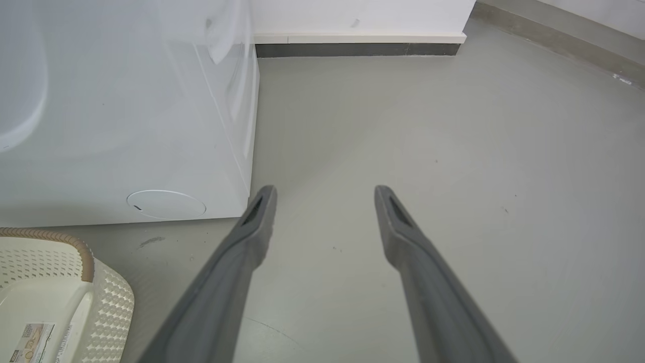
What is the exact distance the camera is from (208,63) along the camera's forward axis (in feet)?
0.97

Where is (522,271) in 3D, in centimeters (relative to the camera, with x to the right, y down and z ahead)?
(36.7, 17.0, 44.0)

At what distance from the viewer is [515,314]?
0.40 meters

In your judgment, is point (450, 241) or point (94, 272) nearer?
point (94, 272)

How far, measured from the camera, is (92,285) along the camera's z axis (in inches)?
10.99

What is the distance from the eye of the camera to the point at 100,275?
0.30m

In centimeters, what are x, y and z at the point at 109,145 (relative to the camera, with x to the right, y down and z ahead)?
(-24.2, -3.7, 27.7)

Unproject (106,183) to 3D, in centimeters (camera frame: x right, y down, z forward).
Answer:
(-29.8, 0.7, 33.6)

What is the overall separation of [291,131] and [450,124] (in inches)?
16.60

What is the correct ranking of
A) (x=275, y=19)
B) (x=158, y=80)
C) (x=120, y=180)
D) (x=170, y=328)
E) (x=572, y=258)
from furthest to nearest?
1. (x=275, y=19)
2. (x=572, y=258)
3. (x=120, y=180)
4. (x=158, y=80)
5. (x=170, y=328)

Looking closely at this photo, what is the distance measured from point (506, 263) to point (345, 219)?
307 millimetres

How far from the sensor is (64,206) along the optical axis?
1.237ft

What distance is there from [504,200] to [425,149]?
0.20 meters

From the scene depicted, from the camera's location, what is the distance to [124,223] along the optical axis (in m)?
0.46

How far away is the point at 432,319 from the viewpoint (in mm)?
61

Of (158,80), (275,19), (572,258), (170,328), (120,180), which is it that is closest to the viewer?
(170,328)

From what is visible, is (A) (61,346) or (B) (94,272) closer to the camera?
(A) (61,346)

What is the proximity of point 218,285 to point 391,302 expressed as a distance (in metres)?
0.41

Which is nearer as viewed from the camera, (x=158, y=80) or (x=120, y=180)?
(x=158, y=80)

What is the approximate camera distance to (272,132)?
631mm

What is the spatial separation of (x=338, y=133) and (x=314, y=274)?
13.73 inches

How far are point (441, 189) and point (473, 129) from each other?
234mm

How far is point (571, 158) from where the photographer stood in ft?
1.96
